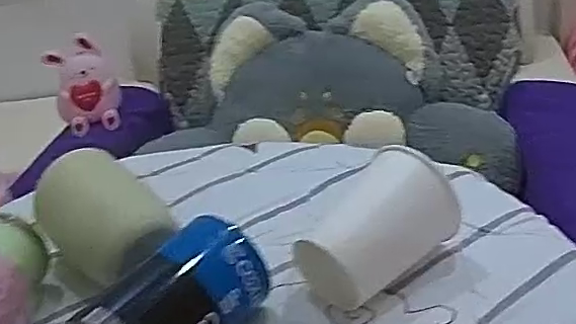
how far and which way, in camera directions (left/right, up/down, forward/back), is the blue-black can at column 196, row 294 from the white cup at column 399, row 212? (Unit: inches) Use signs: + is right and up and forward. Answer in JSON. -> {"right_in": -4.1, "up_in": -1.6, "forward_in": -1.6}
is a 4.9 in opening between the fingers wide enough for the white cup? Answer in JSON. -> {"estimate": true}
